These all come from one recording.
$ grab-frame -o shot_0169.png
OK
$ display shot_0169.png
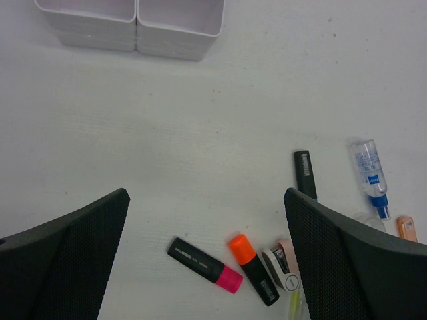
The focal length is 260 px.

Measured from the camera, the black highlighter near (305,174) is 38.2 cm away.
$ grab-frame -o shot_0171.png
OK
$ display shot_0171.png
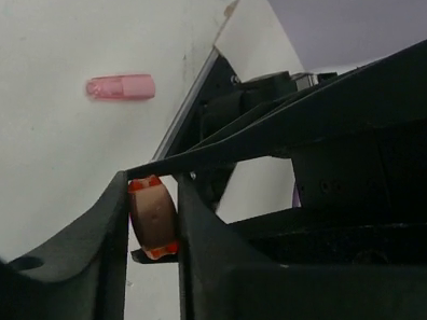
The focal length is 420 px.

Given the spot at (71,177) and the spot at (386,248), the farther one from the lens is the spot at (71,177).
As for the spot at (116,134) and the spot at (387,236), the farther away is the spot at (116,134).
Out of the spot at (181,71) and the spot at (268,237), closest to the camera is the spot at (268,237).
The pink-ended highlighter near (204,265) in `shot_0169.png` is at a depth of 32.9 cm.
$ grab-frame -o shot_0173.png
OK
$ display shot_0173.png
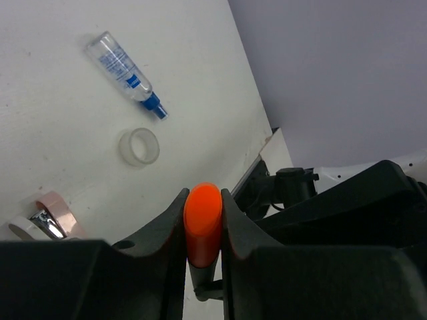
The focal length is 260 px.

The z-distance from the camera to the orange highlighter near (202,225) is 10.9 cm.
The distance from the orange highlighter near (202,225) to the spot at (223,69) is 53.1 cm.
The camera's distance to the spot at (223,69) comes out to 58.5 cm.
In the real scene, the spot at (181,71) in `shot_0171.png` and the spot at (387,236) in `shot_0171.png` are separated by 41.2 cm, point to point.
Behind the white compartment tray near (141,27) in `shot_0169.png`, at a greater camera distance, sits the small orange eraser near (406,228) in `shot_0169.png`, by 15.3 cm.
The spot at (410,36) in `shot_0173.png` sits 58.2 cm from the camera.
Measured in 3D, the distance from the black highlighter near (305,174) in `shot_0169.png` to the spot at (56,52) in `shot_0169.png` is 36.6 cm.
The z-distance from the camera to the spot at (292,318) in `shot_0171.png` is 4.0 cm.
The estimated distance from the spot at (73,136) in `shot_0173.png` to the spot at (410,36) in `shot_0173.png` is 71.3 cm.
